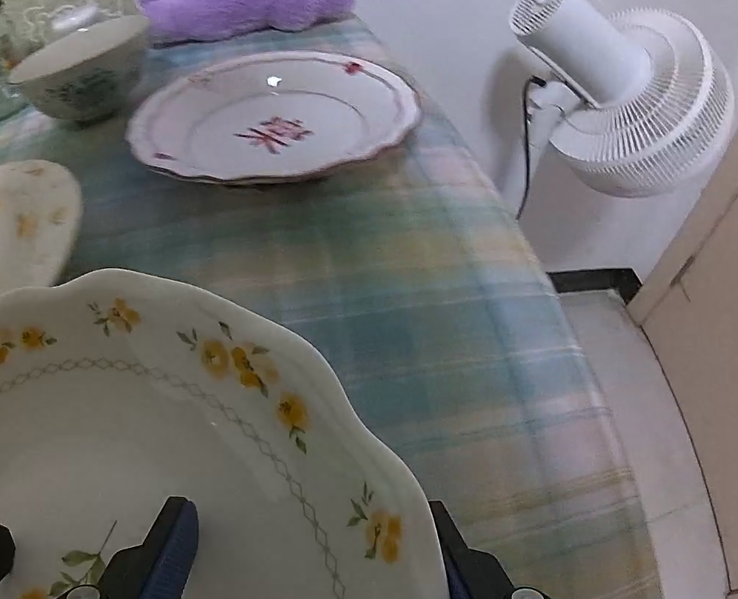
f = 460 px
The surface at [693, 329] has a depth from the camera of 92.5 centimetres.
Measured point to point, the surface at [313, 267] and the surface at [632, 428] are 104.0 centimetres apart.
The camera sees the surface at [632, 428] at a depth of 94.8 centimetres.
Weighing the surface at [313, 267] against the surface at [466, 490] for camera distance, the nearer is the surface at [466, 490].
